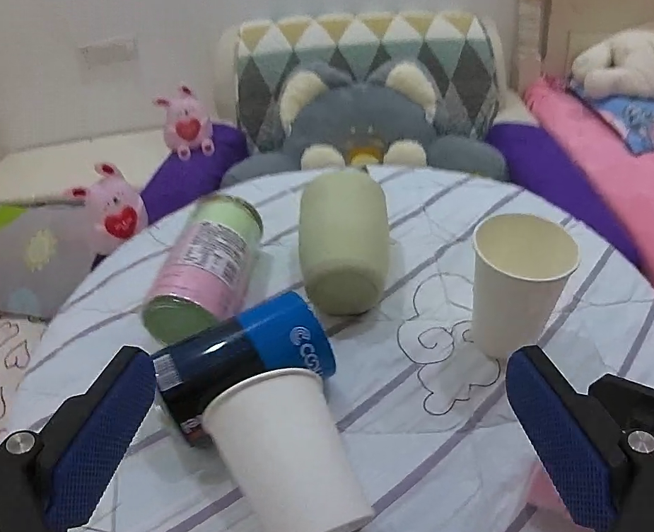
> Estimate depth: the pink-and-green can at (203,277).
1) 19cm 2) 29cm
2
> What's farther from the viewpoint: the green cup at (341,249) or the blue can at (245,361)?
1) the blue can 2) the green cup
2
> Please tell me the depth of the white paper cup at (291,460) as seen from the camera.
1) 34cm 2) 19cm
2
